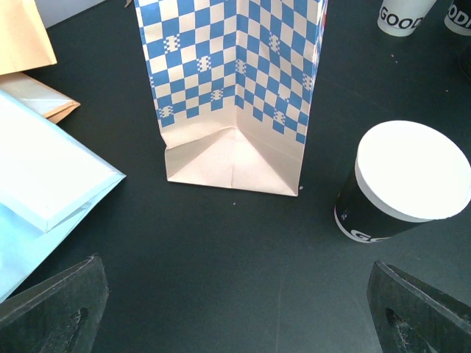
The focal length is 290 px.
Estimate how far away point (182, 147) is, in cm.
29.1
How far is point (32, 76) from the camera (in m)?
0.423
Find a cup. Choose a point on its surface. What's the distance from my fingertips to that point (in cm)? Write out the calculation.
Where the fingertips would meet: pixel (238, 278), depth ≈ 9.6 cm
Cup: pixel (409, 179), depth ≈ 21.9 cm
Ahead = object depth − fingertip depth = 21.9 − 9.6 = 12.3 cm
Right of the fingertips ≈ 13.2 cm
Down from the fingertips ≈ -3.2 cm
Straight-line distance = √(ahead² + right² + down²) = √(12.3² + 13.2² + (-3.2)²) = 18.3 cm
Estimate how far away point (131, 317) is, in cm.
27.0
